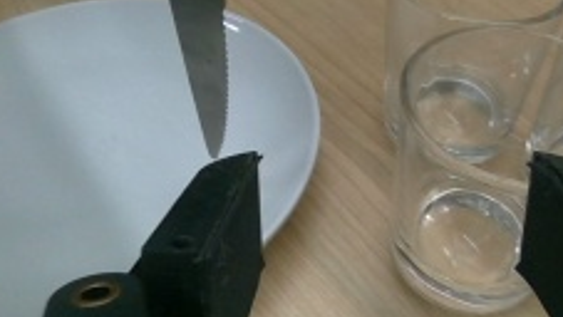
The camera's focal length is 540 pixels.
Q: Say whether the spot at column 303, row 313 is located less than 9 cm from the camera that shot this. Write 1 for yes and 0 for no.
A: 0
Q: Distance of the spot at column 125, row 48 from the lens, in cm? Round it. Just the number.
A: 31
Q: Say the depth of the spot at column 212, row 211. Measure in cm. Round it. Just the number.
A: 8
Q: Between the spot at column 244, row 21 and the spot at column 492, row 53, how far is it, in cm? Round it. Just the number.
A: 15
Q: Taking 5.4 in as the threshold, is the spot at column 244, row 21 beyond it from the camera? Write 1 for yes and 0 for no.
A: 1
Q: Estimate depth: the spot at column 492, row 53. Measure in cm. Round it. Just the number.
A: 19
